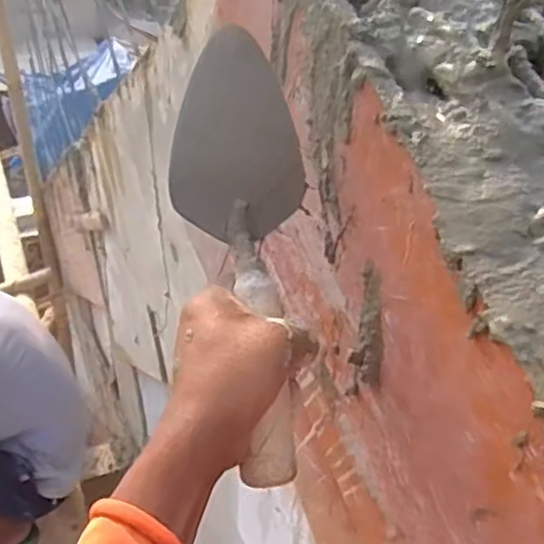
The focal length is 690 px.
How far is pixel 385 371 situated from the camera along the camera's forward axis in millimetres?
443

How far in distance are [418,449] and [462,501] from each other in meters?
0.042

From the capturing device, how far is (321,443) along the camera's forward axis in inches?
22.30

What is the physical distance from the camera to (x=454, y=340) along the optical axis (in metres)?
0.368

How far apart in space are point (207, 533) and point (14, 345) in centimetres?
51.3

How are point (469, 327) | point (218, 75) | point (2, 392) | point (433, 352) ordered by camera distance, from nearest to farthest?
point (469, 327), point (433, 352), point (218, 75), point (2, 392)

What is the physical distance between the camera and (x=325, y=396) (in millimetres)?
540

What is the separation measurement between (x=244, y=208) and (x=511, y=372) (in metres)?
0.201

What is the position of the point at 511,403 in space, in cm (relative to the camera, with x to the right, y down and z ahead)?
(11.5, 6.3, 33.4)

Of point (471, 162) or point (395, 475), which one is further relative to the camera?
point (395, 475)

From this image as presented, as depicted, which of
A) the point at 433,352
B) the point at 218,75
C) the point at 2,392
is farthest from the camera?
the point at 2,392

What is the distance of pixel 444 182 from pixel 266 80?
14.0 cm

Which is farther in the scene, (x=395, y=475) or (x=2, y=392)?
(x=2, y=392)

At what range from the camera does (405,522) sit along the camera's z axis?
0.474 metres

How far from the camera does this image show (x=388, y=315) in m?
0.426

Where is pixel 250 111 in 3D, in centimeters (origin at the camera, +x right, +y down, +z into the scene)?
(-1.4, -10.3, 44.0)

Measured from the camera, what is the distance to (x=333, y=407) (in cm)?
53.0

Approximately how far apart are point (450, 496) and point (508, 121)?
0.218 meters

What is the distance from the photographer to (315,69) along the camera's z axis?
45.1cm

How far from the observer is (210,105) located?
0.437m

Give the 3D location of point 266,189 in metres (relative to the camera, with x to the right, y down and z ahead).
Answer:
(-0.003, -0.054, 0.452)

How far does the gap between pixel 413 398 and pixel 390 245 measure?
9.5 centimetres
